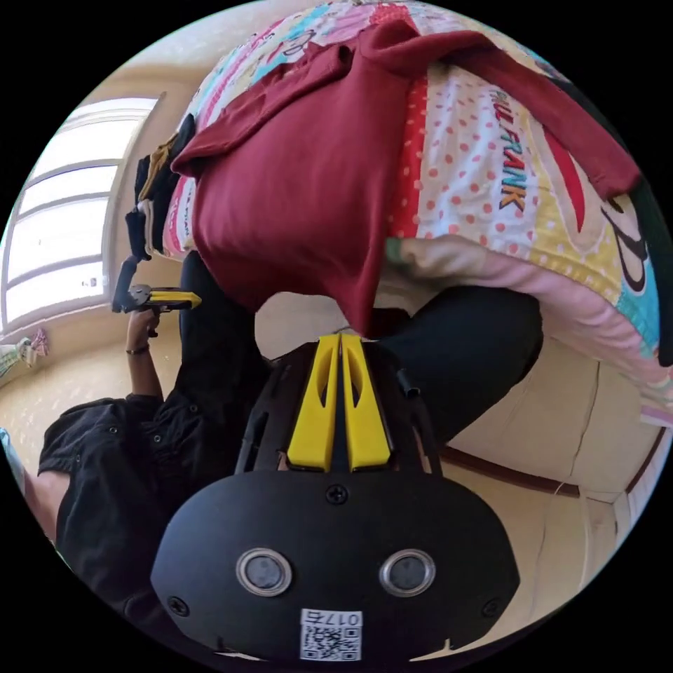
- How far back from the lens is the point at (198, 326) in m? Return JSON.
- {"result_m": 0.445}
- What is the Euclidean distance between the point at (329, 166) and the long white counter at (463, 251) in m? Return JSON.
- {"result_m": null}
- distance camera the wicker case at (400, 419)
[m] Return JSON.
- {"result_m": null}
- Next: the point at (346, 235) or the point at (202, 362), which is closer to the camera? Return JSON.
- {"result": "point at (346, 235)"}
